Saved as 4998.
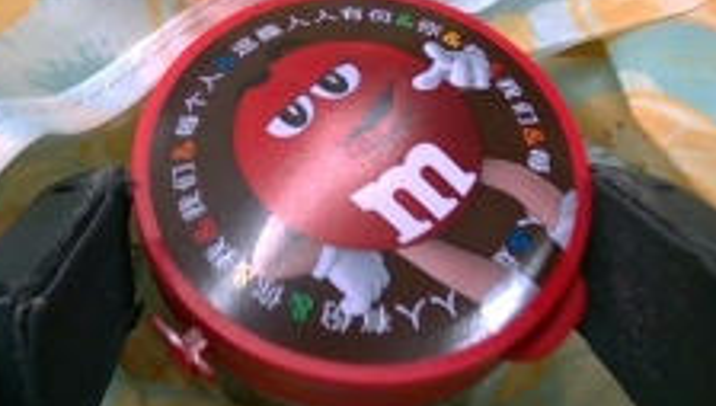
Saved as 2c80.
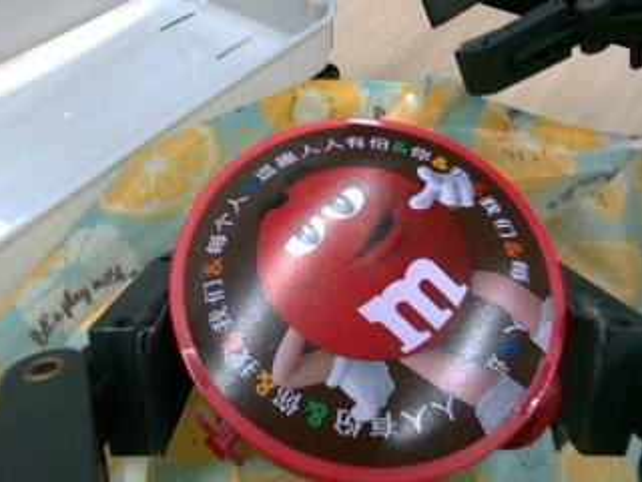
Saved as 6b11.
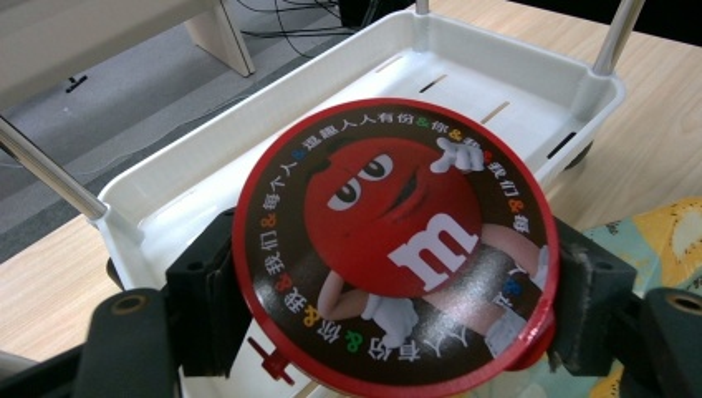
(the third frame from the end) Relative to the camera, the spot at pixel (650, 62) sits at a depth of 14 centimetres.
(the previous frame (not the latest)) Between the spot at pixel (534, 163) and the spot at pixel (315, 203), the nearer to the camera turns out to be the spot at pixel (315, 203).
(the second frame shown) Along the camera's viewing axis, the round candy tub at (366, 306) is 7 centimetres out.
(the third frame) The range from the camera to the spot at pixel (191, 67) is 190 centimetres.
